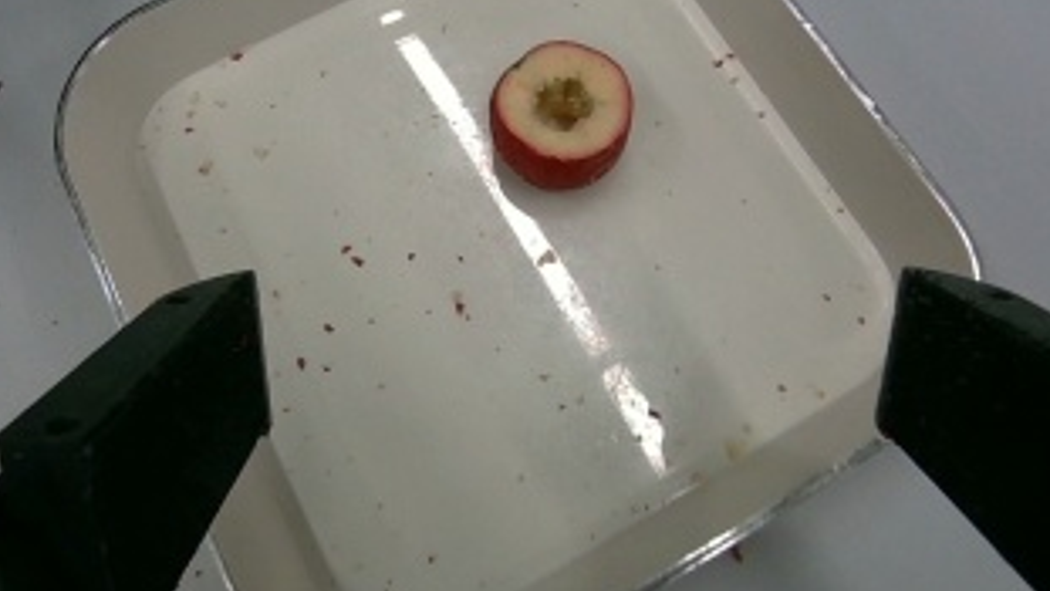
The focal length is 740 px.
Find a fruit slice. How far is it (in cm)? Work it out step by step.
Pixel: (562, 92)
Opposite edges: (560, 42), (560, 187)
Size in pixels = 187 - 42 = 145 px
Physical size: about 3.0 cm
Distance = focal length * physical size / size in pixels = 740 * 3.0 / 145 = 15.3 cm
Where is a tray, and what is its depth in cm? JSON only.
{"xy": [572, 366], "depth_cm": 15.0}
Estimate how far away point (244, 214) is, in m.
0.16
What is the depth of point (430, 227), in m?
0.16
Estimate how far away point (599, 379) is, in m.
0.15
